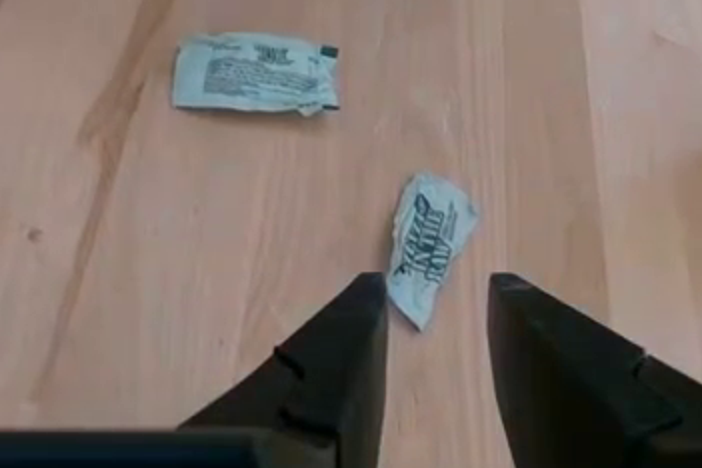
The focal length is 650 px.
Operator: For the gripper to back away from the green-white paper packet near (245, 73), is the correct image-space direction up or down?
Robot: down
Operator: Which way does the green-white paper packet need to move, left or right, to be horizontally centred in the photo?
Robot: right
Operator: Would the fingertips go beyond being level with the green-white paper packet if the gripper moved 7 centimetres the way it points?
Robot: No.
